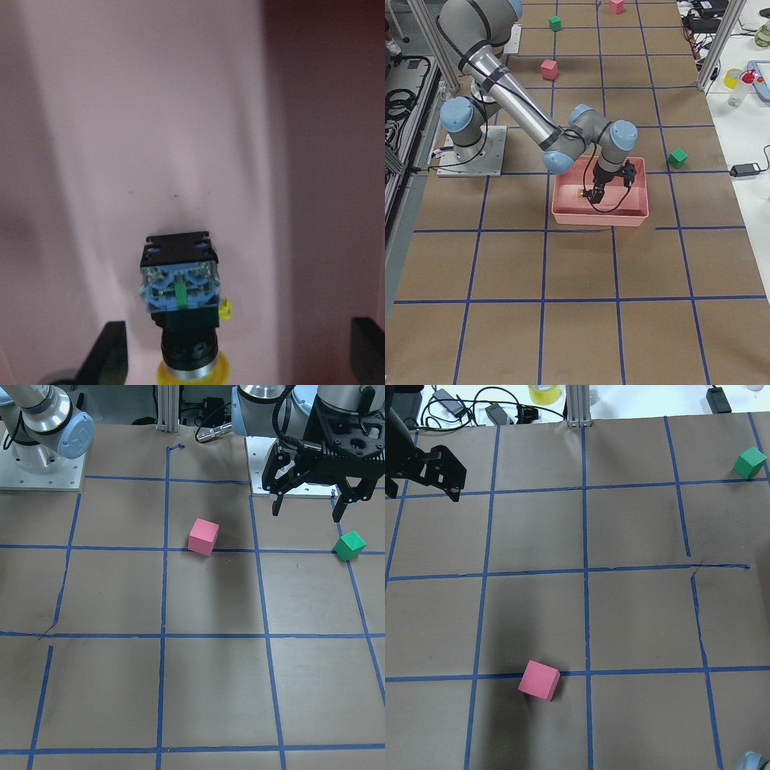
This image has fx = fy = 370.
Query: What's the camera depth reading for the button at pixel 181,313? No need to be exact. Spell it out.
Result: seventeen centimetres
Query: what is distance of the spot at 110,175 to the camera
No need to be exact. Spell it out.
Result: eighteen centimetres
Query: depth check: the spot at 16,135 beyond the spot at 111,283? Yes or no?
Result: no
Query: I'd like the distance from the camera to the spot at 131,294. No need to be exact. Spell it out.
Result: twenty centimetres
